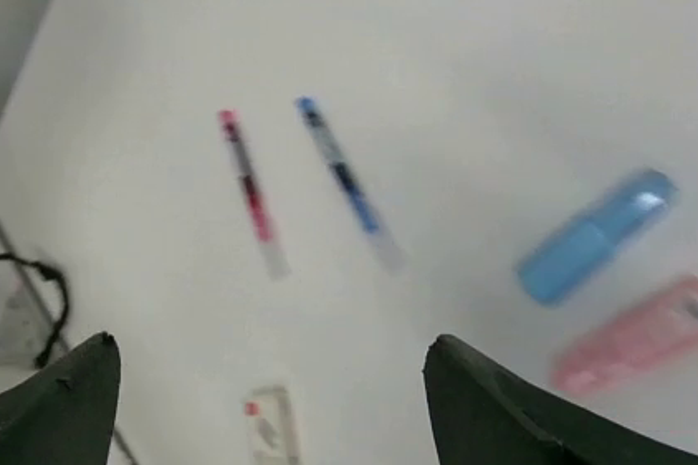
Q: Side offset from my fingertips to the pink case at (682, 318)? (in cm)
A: right: 18 centimetres
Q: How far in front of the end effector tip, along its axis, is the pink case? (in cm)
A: 9 centimetres
